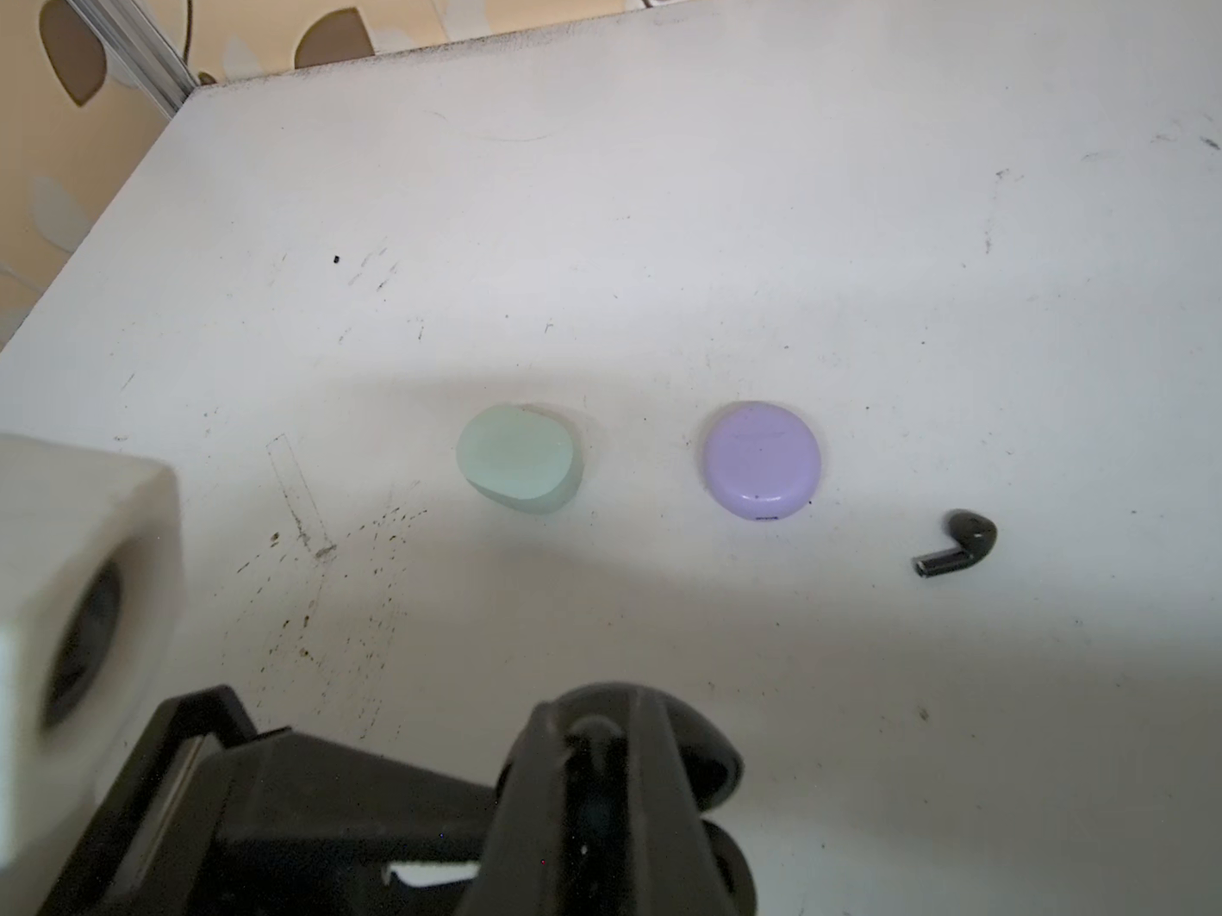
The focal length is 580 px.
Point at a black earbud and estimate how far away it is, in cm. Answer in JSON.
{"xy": [973, 531], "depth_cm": 22.3}
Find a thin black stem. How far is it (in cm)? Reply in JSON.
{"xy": [186, 60], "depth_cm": 61.9}
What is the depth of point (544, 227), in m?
0.38
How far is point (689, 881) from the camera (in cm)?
6.0
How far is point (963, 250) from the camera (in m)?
0.30
